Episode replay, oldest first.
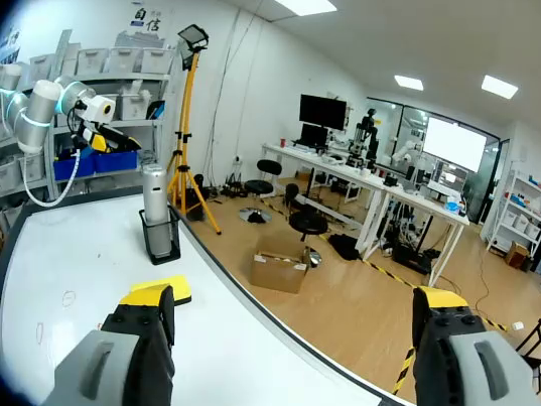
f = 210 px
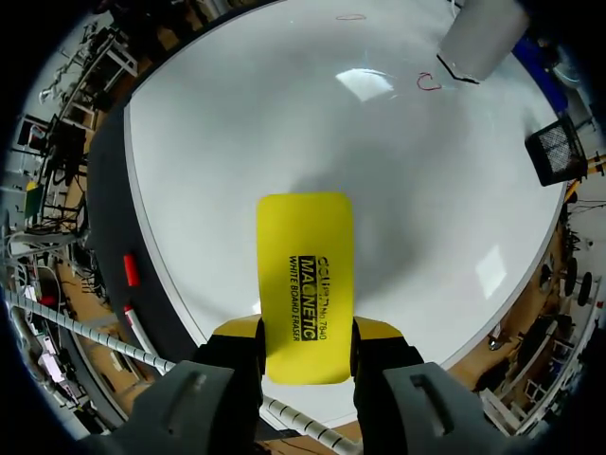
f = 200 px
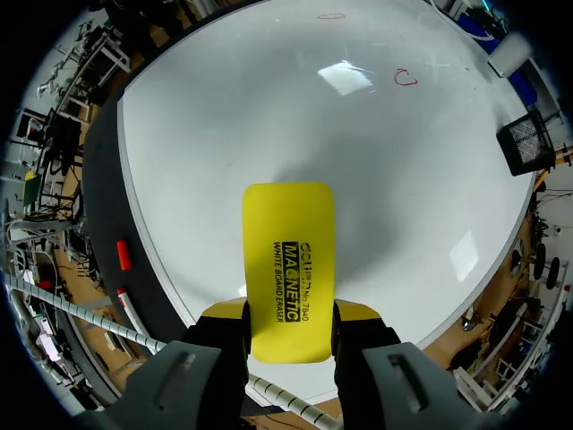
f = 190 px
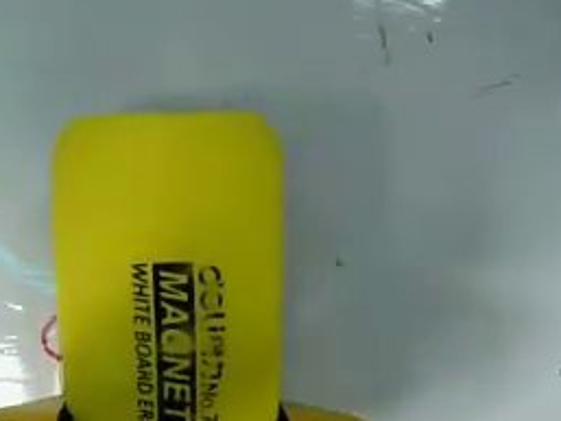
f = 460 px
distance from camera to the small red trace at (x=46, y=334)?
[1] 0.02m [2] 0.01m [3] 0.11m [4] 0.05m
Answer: [3]
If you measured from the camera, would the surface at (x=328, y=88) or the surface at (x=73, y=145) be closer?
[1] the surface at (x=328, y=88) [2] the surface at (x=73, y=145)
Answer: [2]
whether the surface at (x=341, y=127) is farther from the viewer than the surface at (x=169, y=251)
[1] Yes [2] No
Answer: [1]
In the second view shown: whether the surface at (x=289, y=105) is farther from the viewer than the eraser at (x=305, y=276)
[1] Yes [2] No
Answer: [1]
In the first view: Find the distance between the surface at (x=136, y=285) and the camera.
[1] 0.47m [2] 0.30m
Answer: [2]
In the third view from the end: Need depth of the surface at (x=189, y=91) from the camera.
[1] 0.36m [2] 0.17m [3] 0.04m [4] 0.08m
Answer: [2]
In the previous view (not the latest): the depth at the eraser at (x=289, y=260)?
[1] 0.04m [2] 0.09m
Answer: [2]
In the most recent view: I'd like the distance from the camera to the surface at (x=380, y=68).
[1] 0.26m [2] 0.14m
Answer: [2]
